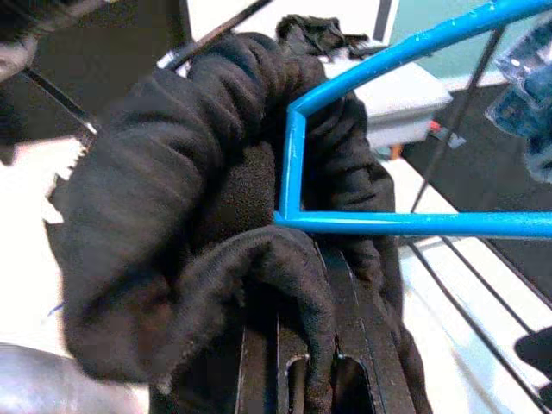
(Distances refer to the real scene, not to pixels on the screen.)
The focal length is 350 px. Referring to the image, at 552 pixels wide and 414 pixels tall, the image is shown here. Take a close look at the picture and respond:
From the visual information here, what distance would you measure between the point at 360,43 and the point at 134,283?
1237 millimetres

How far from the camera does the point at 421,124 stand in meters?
1.059

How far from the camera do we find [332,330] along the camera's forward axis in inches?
2.51

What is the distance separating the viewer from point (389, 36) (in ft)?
4.133

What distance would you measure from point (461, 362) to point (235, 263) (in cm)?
92.0

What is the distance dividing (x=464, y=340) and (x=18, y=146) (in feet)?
4.307

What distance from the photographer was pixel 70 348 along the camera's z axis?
0.202 feet

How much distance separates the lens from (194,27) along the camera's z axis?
1.104 metres

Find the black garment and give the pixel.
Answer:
(165, 216)

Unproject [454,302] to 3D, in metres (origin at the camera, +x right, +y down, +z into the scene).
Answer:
(0.449, 0.245, 0.872)

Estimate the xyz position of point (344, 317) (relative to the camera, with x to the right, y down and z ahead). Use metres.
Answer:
(0.014, 0.022, 0.069)

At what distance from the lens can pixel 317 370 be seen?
62 millimetres

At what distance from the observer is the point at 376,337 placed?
0.066 metres

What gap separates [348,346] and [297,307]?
0.012 m

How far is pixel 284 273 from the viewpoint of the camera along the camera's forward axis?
66mm
